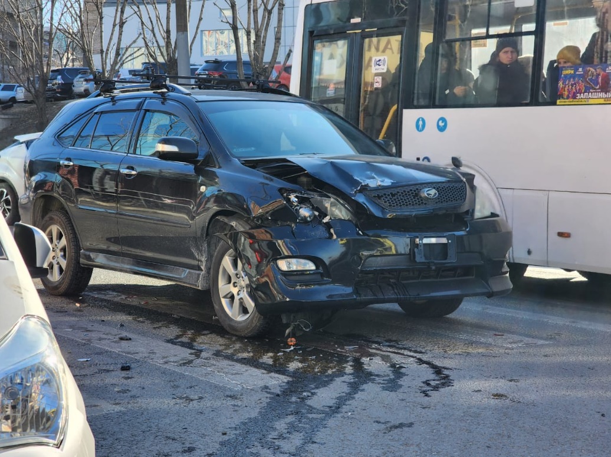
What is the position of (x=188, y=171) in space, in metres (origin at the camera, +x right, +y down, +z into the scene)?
(-0.88, -0.43, 6.73)

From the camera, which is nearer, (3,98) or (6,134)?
(6,134)

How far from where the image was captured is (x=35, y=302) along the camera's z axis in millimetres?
2592

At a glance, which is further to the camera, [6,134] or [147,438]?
[6,134]

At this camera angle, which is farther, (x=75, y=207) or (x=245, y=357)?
(x=75, y=207)

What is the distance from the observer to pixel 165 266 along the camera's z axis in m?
6.98

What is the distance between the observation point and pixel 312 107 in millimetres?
7793

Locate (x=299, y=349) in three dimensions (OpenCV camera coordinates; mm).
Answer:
(-38, 818, 6051)

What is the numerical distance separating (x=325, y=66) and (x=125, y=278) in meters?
3.61

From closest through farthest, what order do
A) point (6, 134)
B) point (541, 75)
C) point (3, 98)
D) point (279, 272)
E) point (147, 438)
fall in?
point (147, 438)
point (279, 272)
point (541, 75)
point (6, 134)
point (3, 98)

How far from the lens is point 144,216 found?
7145 mm

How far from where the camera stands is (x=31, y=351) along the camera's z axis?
91.7 inches

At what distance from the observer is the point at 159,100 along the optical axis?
746cm

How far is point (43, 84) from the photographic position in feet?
79.7

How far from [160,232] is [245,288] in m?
1.14

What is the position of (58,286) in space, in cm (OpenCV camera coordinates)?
(-228, 53, 827)

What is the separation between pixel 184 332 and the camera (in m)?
6.65

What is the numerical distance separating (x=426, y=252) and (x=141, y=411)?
2328 mm

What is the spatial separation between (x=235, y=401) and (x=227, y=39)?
54.5 metres

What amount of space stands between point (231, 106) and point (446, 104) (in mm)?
3118

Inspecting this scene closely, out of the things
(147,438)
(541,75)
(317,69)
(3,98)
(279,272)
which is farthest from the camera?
(3,98)

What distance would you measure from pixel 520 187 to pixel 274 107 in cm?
277

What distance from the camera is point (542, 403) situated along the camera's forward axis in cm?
477
